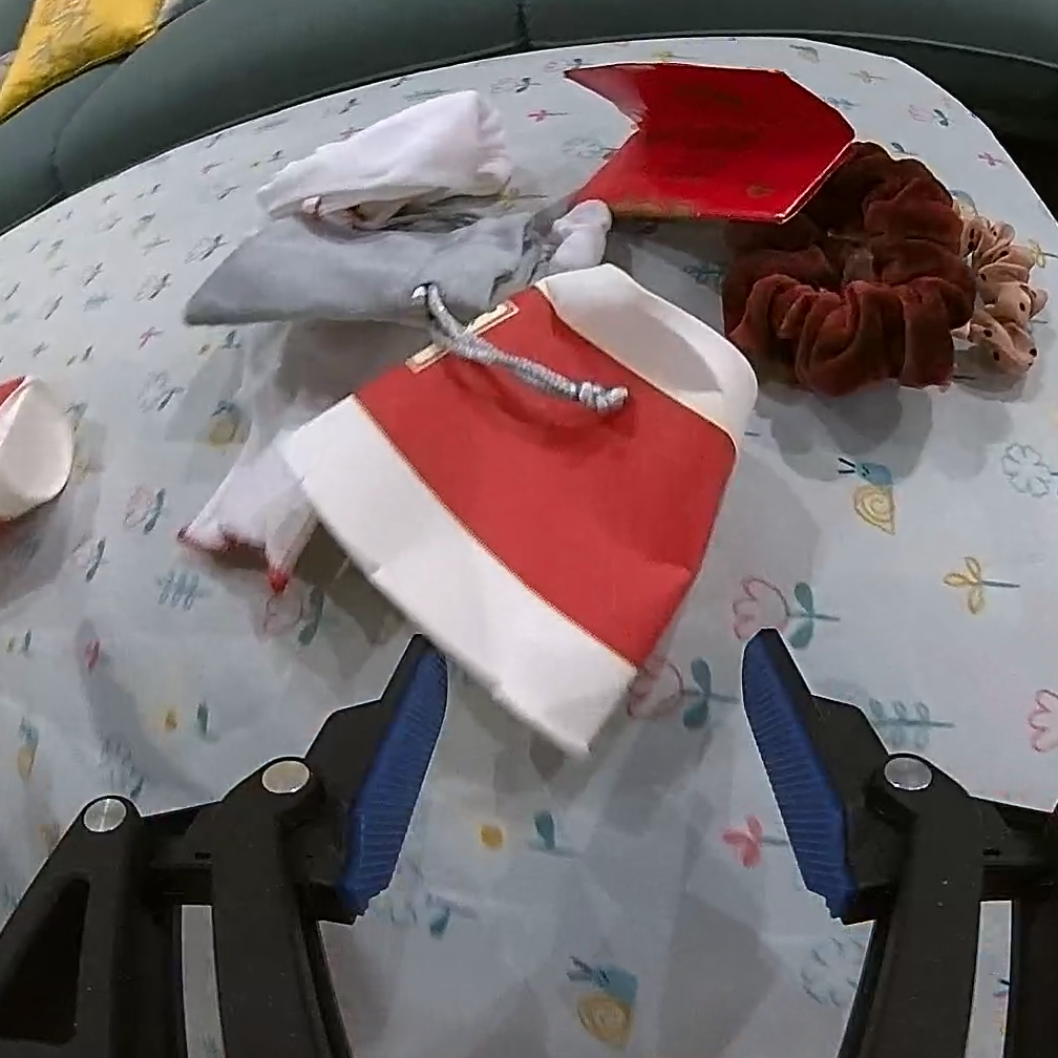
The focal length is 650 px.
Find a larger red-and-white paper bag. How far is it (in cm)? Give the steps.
Position in the image: (528, 498)
Edges: (414, 621), (691, 315)
Apparent span = sqrt((691 - 414)^2 + (621 - 315)^2) = 413 px
Physical span ≈ 8.2 cm
Depth = focal length * physical span / apparent span = 650 * 8.2 / 413 = 12.9 cm
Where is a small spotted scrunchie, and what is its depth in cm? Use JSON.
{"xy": [1000, 288], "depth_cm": 16.1}
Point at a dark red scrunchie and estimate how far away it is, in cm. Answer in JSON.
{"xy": [853, 288], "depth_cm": 14.9}
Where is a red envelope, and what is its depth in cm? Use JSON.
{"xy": [717, 141], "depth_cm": 18.7}
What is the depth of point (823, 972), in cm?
10.3
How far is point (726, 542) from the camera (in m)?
0.153
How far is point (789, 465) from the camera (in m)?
0.160
